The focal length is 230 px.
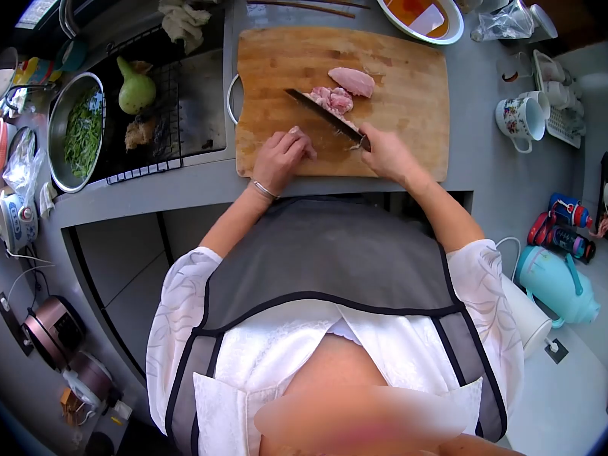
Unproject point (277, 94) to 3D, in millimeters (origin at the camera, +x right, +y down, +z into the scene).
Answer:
(-50, -250, 385)

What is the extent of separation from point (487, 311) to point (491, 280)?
1.37 inches

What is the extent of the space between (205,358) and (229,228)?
221mm

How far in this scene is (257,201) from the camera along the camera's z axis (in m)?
0.381

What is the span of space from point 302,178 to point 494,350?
16.84 inches

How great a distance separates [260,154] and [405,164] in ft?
0.756

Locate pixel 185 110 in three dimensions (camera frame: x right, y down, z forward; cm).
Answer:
(-38.5, -38.0, 61.2)

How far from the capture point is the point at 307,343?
161 millimetres

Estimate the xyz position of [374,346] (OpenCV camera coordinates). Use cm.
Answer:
(5.5, 9.3, 16.1)

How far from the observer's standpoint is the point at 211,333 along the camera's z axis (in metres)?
0.187

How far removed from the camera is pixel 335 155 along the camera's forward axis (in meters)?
0.430

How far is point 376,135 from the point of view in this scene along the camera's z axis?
327mm

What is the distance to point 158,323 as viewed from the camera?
0.663 ft

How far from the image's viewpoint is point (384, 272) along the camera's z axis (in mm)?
207

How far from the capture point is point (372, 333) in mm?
170

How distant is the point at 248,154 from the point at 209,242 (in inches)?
7.31

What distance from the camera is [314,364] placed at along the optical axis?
16.4 cm
